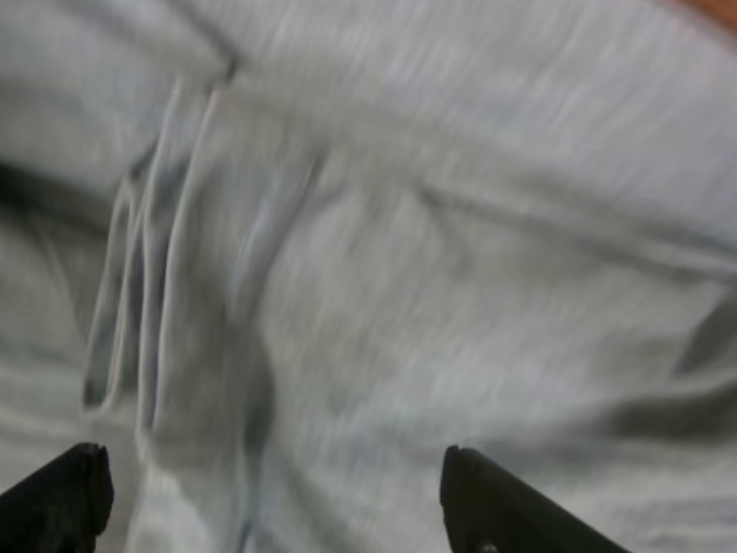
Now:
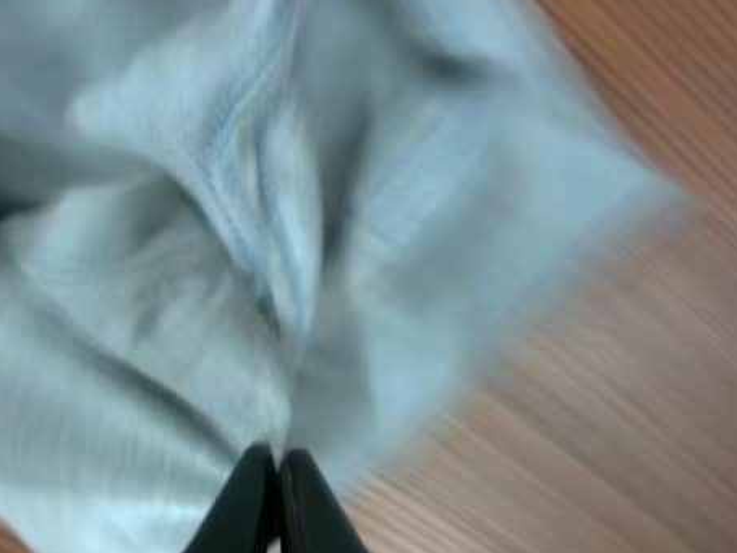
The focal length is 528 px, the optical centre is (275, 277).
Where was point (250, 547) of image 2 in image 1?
on the gripper
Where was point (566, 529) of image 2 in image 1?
out of view
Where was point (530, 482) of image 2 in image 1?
out of view
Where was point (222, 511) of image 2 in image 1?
on the gripper
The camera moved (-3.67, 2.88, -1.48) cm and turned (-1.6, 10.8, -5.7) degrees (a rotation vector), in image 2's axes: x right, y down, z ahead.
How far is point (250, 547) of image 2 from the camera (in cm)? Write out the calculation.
Same point in image 1: it moves with the camera, so can't triangulate
Depth by eye ≈ 5.9 cm
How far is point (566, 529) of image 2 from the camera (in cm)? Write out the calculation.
Same point in image 1: out of view, so can't triangulate
Depth by eye ≈ 18.7 cm
